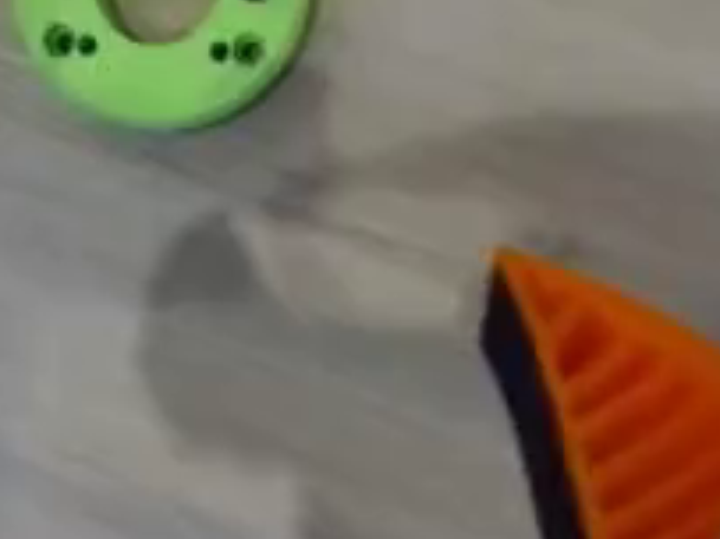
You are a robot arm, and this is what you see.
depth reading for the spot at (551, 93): 39.4cm
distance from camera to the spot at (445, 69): 39.4cm
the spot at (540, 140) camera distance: 39.5cm
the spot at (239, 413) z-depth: 40.3cm
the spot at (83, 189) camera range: 39.8cm
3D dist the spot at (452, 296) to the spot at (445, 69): 6.8cm
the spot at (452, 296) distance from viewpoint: 39.8cm
